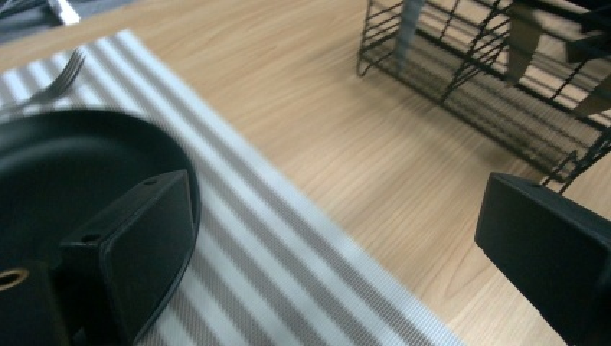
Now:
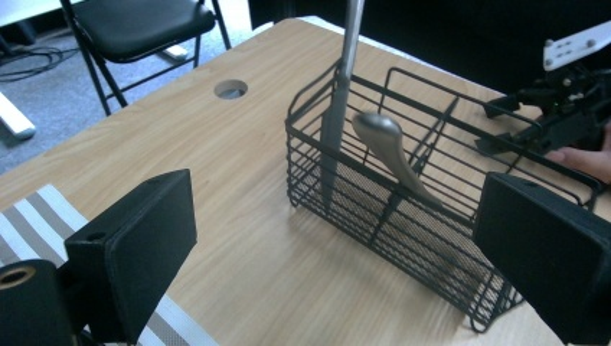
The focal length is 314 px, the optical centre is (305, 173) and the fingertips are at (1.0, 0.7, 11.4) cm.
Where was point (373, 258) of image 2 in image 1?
[441, 126]
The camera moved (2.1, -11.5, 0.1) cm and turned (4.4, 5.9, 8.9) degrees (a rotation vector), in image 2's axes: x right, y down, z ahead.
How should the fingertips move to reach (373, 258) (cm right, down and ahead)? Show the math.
Match in image 1: (441, 126)
Lens distortion: small
With the camera's turn undone = (441, 126) rotated by (-4.4, -5.9, -8.9) degrees = (396, 135)
Parallax in y = 135 - 258 = -123 px
Pixels from centre = 135 - 173 = -38 px
Depth = (focal length * move down - pixels from centre * move ahead) / parallax = (314 * (-11.5) - (-38) * 0.1) / (-123) = (-3611 - (-3.8)) / (-123) = -3607.2 / (-123) = 29.3 cm
Right of the camera = (x - centre x) * depth / focal length = (373 - 305) * 29.3 / 314 = 6.3 cm
Down from the camera = (y - centre y) * depth / focal length = (258 - 173) * 29.3 / 314 = 7.9 cm
Offset = (right, down, depth) - fingertips = (6.3, 7.9, 29.3) - (1.0, 0.7, 11.4) = (5.3, 7.2, 17.9) cm
Would closing now pinch that exact spot? no
